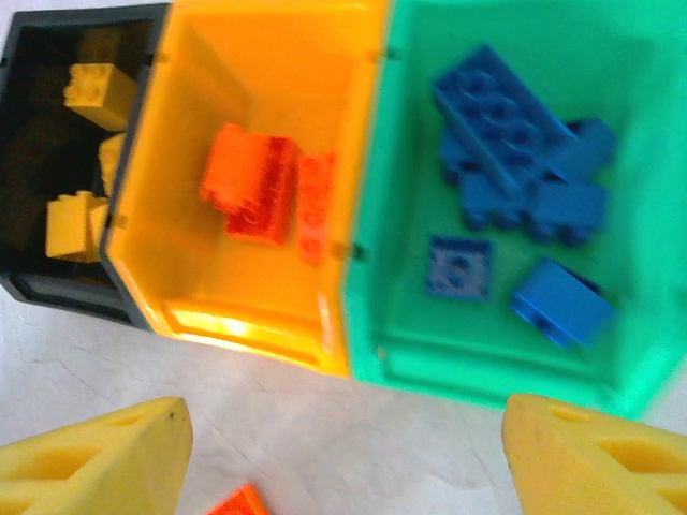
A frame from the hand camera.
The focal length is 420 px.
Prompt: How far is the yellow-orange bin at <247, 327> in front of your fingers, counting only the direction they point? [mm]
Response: 112 millimetres

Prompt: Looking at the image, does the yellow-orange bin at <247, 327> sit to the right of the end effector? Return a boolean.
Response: false

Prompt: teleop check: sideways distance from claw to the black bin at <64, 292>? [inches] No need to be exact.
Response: 7 inches to the left

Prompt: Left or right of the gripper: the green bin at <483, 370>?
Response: right

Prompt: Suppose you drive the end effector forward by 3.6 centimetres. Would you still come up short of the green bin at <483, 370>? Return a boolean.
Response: true

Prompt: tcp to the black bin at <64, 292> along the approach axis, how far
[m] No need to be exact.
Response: 0.16 metres

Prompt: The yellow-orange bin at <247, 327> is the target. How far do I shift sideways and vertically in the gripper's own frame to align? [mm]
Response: 49 millimetres to the left, 56 millimetres down

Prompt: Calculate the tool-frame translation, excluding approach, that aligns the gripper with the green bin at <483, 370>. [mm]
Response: 61 millimetres to the right, 51 millimetres down

